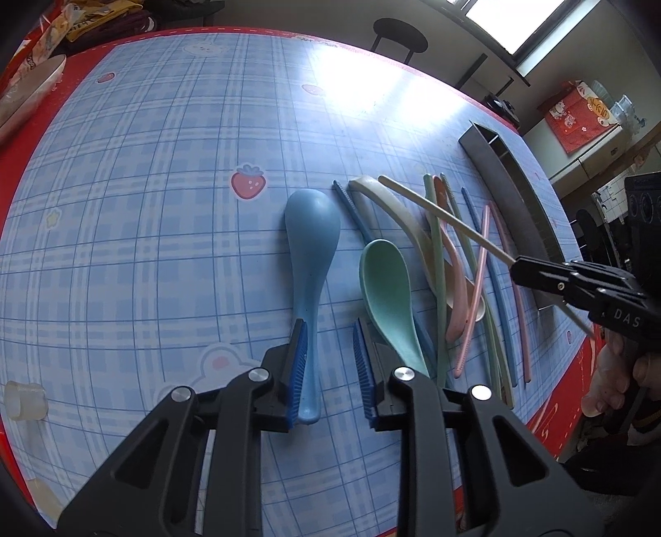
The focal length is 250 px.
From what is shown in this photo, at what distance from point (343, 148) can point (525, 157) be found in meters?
0.61

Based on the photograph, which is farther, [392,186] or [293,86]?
[293,86]

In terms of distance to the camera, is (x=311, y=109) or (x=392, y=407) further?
(x=311, y=109)

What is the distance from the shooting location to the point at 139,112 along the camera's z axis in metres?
0.15

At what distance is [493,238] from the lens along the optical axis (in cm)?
25.3

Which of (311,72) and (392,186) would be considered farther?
(311,72)

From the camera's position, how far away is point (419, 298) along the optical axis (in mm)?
180

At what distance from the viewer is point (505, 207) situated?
0.907ft

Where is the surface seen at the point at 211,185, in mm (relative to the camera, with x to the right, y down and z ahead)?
(-80, -54, 153)

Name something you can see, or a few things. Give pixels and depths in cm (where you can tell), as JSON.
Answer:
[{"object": "blue spoon", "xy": [310, 256], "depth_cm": 14.5}, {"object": "small clear cup", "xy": [22, 400]}, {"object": "black stool", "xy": [398, 35]}, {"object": "green spoon", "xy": [386, 281], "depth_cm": 15.8}]

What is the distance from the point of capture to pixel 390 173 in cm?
22.1

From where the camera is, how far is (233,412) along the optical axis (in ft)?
0.20

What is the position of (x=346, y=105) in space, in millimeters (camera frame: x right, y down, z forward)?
(17, -177, 243)

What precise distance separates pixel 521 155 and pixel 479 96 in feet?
4.01

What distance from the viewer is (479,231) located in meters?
0.24

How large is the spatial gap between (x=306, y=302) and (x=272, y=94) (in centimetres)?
20.9

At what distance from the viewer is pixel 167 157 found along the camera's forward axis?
0.15 metres

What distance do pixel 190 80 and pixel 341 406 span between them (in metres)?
0.32
